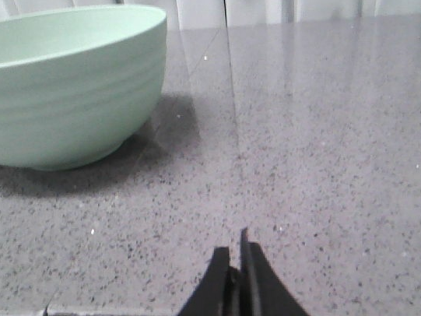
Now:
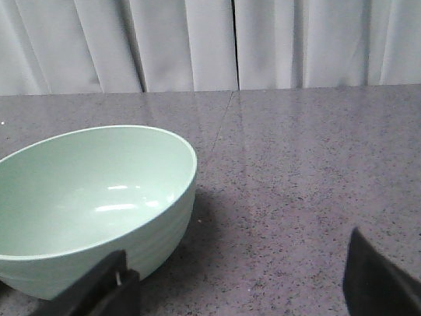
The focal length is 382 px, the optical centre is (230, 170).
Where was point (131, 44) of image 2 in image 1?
out of view
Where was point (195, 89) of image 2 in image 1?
[181, 28]
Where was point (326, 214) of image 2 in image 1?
[317, 104]
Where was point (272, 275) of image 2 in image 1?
[256, 150]
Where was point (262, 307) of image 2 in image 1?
[244, 173]
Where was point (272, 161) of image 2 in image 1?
[260, 71]
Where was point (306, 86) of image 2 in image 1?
[297, 20]
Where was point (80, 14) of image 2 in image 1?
out of view
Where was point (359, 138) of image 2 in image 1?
[353, 51]
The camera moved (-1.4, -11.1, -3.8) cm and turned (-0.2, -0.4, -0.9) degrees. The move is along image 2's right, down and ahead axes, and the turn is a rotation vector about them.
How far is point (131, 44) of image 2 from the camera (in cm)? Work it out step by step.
Same point in image 1: out of view, so can't triangulate
Estimated depth: about 74.7 cm
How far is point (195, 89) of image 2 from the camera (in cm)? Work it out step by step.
Same point in image 1: (181, 28)
Lens distortion: small
Corrected for the turn = (181, 28) rotated by (0.2, 0.4, 0.9) degrees = (186, 26)
Shift in y = 26 - 89 = -63 px
Pixels from centre = 26 - 170 = -144 px
Depth = (focal length * move down - pixels from centre * move ahead) / shift = (382 * (-11.1) - (-144) * (-3.8)) / (-63) = (-4240.2 - 547.2) / (-63) = -4787.4 / (-63) = 76.0 cm
